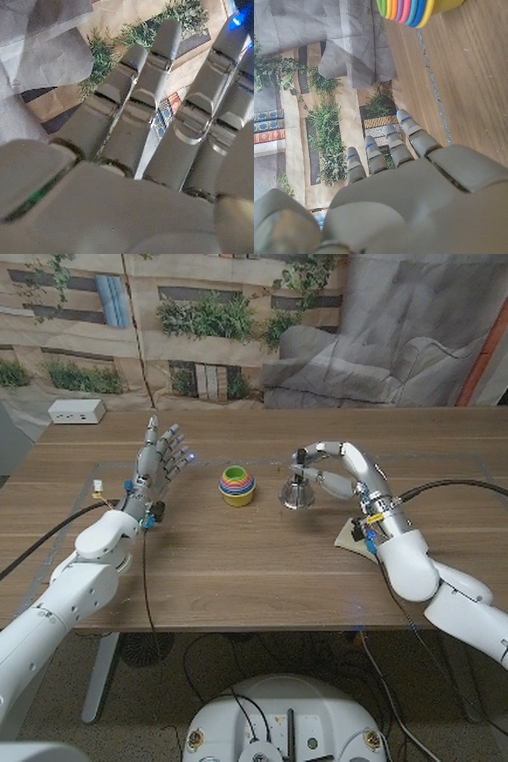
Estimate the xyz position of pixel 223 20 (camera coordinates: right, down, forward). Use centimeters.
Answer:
(26.3, -27.0, 66.6)

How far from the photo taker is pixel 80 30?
56.5 centimetres

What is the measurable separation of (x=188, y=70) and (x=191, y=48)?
0.180 feet

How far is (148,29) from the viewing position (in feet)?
2.018

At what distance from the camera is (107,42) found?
585 mm

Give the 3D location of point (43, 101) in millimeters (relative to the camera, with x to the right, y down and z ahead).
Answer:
(-171, -53, 604)

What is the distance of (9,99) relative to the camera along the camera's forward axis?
1.931 feet

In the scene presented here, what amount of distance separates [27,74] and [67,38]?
108 mm

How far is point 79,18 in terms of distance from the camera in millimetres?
559

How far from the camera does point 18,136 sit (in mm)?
607

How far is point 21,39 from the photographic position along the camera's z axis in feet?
1.871

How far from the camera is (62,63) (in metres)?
0.581

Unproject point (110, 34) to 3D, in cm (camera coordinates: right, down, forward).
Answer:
(-3.1, -19.0, 58.4)

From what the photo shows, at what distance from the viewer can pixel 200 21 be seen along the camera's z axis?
0.659m
